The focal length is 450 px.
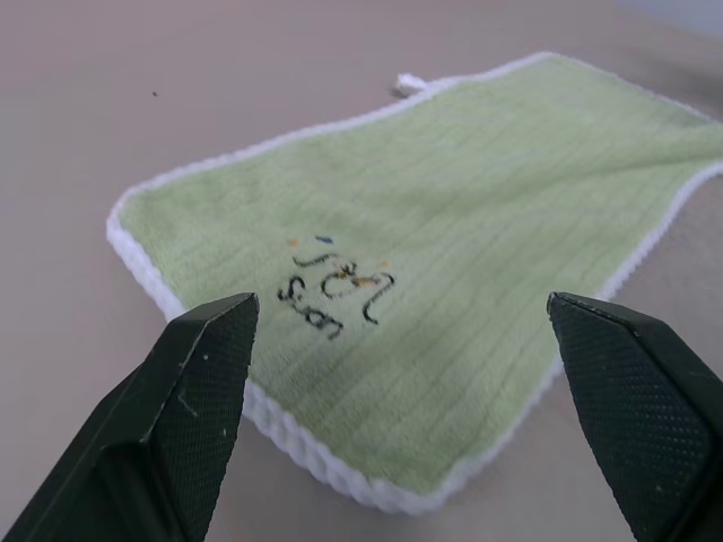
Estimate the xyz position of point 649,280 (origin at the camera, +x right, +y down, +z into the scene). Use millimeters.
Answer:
(144, 4, 221)

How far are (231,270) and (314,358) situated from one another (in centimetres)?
5.1

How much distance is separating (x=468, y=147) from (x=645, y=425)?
22.8cm

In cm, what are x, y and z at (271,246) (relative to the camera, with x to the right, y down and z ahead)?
(-3.8, -1.1, 18.6)

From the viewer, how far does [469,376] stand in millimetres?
158

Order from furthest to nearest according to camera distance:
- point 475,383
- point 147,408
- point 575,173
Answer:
1. point 575,173
2. point 475,383
3. point 147,408

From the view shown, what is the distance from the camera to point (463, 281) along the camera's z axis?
0.189m

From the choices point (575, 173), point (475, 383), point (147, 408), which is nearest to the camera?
point (147, 408)

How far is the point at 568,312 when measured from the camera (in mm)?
94

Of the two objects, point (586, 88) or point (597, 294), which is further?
point (586, 88)

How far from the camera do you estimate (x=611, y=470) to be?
0.079 m

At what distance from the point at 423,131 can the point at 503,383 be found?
180mm

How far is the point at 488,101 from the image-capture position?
1.035 ft

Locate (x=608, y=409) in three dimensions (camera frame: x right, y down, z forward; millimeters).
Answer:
(45, 25, 80)

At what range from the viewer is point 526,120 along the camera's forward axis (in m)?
0.301

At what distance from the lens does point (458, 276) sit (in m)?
0.191

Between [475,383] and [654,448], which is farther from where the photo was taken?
[475,383]

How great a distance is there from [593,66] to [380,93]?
0.715 feet

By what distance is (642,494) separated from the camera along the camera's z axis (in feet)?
0.229

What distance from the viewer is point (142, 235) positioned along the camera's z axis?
0.597ft

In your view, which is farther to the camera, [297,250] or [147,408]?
[297,250]

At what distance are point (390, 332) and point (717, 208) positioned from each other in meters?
0.243
